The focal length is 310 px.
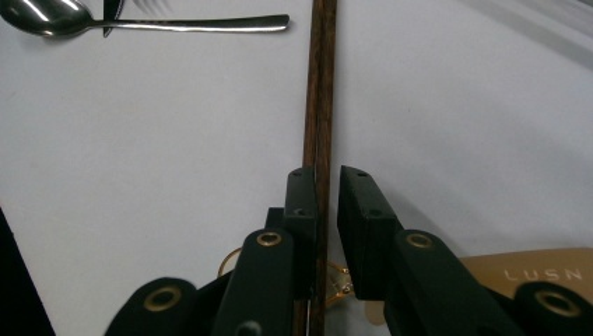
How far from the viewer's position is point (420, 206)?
0.117 metres

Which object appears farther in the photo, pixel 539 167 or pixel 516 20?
pixel 516 20

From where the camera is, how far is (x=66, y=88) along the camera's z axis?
178 mm

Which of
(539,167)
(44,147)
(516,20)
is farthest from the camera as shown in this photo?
(44,147)

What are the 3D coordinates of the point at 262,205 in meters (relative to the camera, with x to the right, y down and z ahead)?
(-0.014, 0.016, 0.129)

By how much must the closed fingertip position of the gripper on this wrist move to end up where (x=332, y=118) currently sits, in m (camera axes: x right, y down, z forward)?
(0.007, -0.029, 0.022)

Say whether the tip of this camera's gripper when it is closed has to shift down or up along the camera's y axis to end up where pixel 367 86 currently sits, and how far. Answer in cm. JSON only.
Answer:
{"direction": "up", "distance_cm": 4.5}

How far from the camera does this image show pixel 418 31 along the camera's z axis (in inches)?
5.81

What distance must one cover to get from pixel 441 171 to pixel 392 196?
22 millimetres

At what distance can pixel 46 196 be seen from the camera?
0.151m

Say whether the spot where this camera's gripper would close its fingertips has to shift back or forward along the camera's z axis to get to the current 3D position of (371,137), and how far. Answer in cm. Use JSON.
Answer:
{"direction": "forward", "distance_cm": 1.9}

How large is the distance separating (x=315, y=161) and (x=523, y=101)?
0.297 ft

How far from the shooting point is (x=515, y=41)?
0.447 feet

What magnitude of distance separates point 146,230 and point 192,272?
0.100ft

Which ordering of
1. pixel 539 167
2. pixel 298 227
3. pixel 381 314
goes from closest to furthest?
pixel 298 227 < pixel 381 314 < pixel 539 167

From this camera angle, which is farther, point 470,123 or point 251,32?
point 251,32

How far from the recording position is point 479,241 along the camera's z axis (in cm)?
10.9

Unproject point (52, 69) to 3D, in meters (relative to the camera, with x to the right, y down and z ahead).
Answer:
(-0.151, -0.061, 0.187)

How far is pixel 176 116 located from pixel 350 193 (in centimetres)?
10.9

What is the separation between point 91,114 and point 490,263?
0.643 feet

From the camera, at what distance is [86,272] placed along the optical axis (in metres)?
0.132

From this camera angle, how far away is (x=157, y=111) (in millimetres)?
159

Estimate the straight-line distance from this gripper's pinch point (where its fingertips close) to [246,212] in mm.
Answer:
36

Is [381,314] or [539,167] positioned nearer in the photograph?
[381,314]

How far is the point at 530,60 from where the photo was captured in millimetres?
131

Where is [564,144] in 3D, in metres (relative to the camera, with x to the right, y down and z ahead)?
(0.103, -0.009, 0.116)

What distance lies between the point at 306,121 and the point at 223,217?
0.184ft
